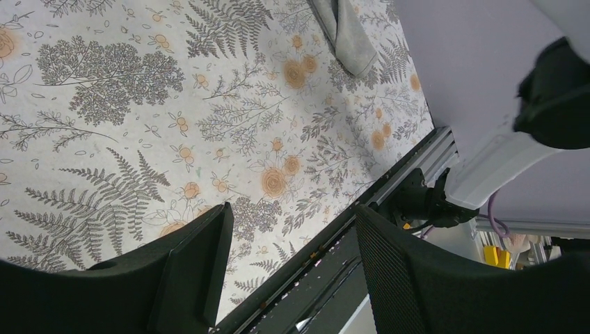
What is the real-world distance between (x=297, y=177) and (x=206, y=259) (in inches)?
13.47

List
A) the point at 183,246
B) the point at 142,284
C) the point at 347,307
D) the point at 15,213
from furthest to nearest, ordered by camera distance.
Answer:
the point at 347,307 → the point at 15,213 → the point at 183,246 → the point at 142,284

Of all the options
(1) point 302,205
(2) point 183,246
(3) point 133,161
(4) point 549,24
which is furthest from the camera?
(4) point 549,24

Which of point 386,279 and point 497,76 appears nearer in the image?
point 386,279

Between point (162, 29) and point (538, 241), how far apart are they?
1.350 metres

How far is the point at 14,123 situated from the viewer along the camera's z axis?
10.05 inches

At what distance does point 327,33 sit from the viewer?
20.17 inches

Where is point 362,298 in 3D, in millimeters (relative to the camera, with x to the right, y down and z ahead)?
(114, 220, 510)

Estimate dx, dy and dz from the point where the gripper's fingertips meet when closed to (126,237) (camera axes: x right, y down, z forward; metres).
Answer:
(-0.170, 0.050, 0.151)

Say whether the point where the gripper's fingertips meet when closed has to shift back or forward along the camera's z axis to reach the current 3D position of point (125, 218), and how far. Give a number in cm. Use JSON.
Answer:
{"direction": "forward", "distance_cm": 15.2}

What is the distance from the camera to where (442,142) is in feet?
2.456

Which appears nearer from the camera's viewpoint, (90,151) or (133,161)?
(90,151)

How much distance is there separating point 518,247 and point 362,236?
106.2 centimetres

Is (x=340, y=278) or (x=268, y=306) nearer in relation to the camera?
(x=268, y=306)

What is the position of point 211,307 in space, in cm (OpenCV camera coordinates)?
(-3.3, 5.3, 11.4)

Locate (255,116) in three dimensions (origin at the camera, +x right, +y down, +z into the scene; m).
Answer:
(-0.056, -0.073, 0.410)

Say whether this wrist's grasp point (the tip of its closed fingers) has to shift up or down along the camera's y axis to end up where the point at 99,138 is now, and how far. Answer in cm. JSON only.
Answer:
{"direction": "up", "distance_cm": 5.0}

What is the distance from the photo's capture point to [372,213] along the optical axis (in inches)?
4.97

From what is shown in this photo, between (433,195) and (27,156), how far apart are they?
21.54 inches

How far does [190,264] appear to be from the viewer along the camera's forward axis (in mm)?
92

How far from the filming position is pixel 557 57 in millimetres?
282

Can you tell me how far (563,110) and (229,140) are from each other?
0.343 meters

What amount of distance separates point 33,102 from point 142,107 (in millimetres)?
89

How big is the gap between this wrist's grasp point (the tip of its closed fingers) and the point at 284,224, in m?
0.282

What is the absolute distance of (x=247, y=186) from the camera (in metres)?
0.394

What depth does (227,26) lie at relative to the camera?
395mm

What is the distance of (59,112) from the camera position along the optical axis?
10.82 inches
